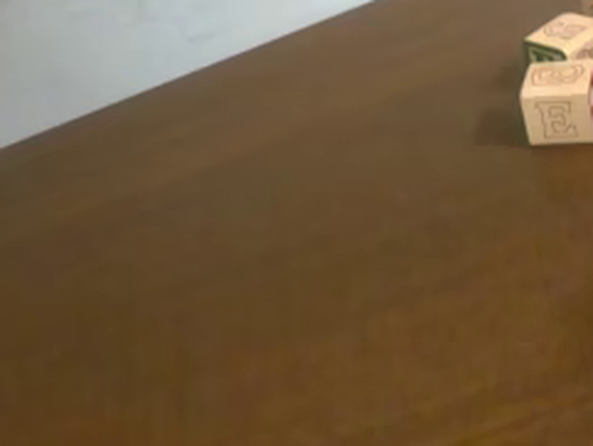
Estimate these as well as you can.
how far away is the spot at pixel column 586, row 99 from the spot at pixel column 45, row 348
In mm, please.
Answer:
approx. 288 mm
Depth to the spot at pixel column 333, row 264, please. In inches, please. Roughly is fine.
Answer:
approx. 15 in
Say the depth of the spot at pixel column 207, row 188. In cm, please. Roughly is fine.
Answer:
approx. 48 cm
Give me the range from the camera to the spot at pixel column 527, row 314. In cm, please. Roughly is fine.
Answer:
approx. 32 cm
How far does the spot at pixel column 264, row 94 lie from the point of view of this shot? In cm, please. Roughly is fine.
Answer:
approx. 55 cm
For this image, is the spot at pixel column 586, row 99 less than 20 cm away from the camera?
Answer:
no
